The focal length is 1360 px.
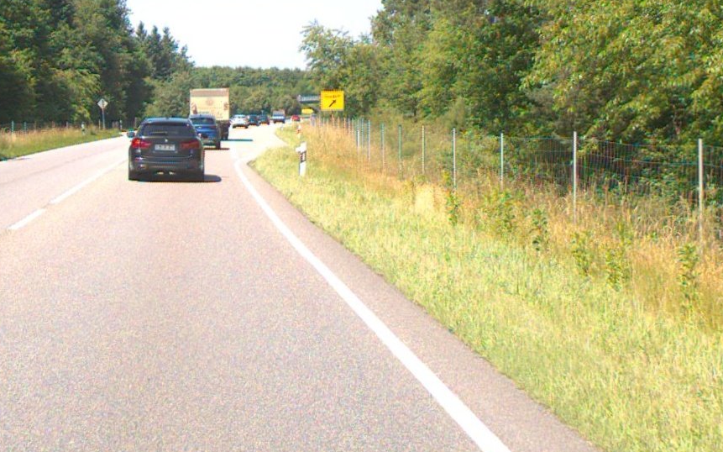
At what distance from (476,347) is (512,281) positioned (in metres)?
3.05

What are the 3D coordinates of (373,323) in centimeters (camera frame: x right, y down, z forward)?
(8, 70, 1046)

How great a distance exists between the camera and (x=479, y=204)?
18.5m

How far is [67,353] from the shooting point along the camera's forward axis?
29.0 feet

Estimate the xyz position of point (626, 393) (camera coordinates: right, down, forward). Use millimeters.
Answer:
(1364, 824, 7348)

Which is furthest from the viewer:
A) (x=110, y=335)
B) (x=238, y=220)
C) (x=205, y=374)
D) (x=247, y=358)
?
(x=238, y=220)

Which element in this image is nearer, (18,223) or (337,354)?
(337,354)

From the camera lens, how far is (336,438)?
6.71 meters

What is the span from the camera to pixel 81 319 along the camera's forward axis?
1033 cm

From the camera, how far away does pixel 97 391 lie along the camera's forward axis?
7.62 metres

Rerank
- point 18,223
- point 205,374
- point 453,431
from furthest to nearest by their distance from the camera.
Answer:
point 18,223 → point 205,374 → point 453,431

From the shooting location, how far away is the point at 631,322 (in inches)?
412

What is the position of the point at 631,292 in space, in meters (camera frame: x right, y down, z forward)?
(2.35, 0.54, 12.30)

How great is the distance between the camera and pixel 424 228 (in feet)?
60.6

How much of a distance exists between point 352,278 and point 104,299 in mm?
2894

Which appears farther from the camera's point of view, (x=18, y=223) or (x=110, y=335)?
(x=18, y=223)

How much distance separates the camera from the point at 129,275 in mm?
13184

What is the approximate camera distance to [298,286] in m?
12.7

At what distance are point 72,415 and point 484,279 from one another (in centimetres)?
580

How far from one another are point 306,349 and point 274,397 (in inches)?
62.5

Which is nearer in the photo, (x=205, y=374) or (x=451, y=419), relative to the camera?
(x=451, y=419)

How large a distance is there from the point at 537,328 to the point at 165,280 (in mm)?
4819

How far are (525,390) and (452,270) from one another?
14.1 ft
